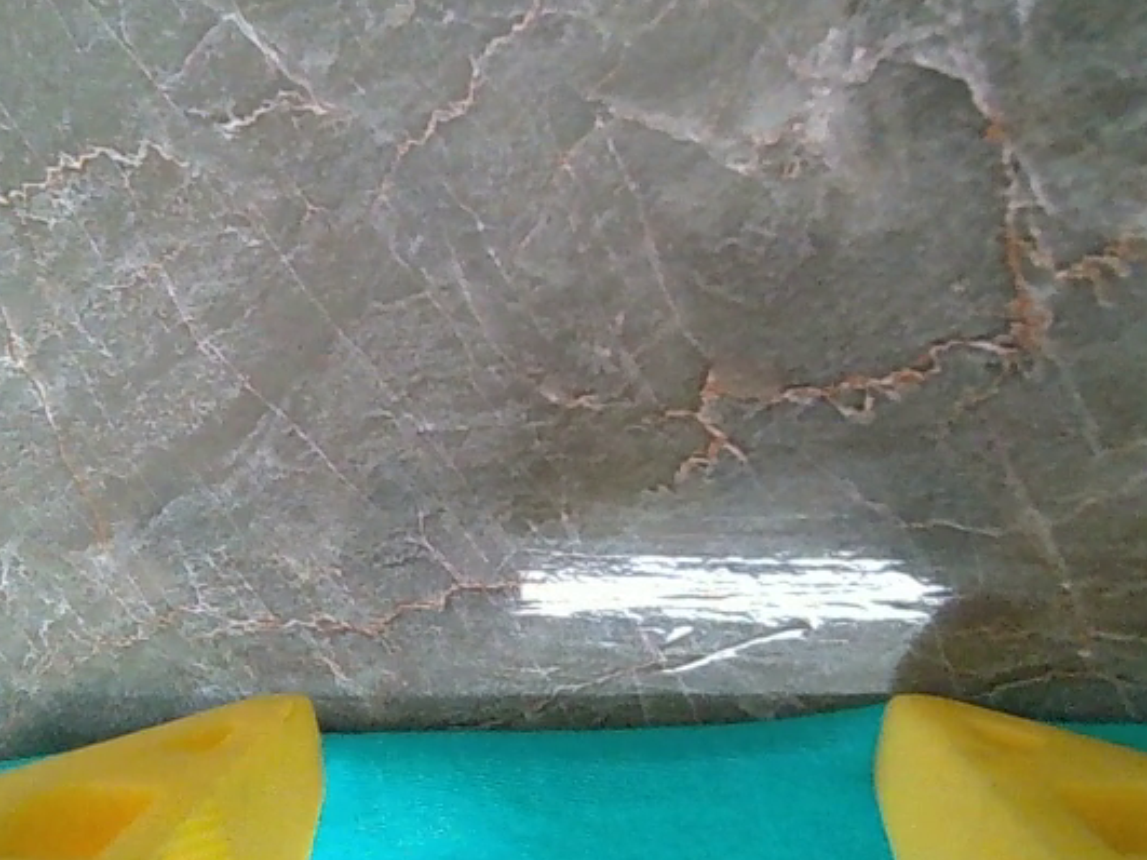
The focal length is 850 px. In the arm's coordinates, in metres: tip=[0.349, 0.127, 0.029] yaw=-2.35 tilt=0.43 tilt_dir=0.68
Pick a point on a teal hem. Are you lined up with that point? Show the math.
Teal hem: pixel (590, 856)
Spot straight below the gripper: (643, 667)
Error right in the picture ≈ -0.003 m
Error up in the picture ≈ -0.025 m
Picture right, in the arm's axes = (cos(yaw), sin(yaw)) = (cos(-2.35), sin(-2.35)) = (-0.703, -0.711)
Picture up, in the arm's axes = (-sin(yaw), cos(yaw)) = (0.711, -0.703)
Move = error right × picture right + error up × picture up = -0.003 × (-0.703, -0.711) + (-0.025) × (0.711, -0.703) = (-0.016, 0.020) m
Goal = tip + move = (0.349, 0.127) + (-0.016, 0.020) = (0.333, 0.147) m
Length of the move = √((-0.016)² + 0.020²) = 0.026 m
Lined up (within 0.02 m)? 0.026 ≥ 0.02, so no
